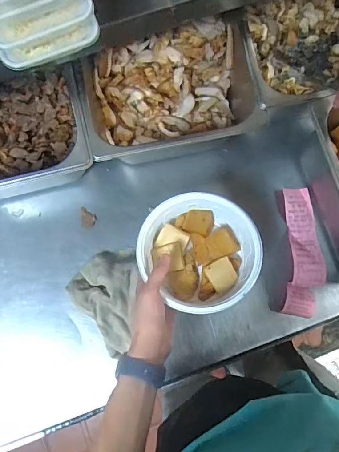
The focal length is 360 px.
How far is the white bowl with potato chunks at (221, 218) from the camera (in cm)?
52.0
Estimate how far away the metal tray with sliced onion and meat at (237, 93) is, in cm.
60.2
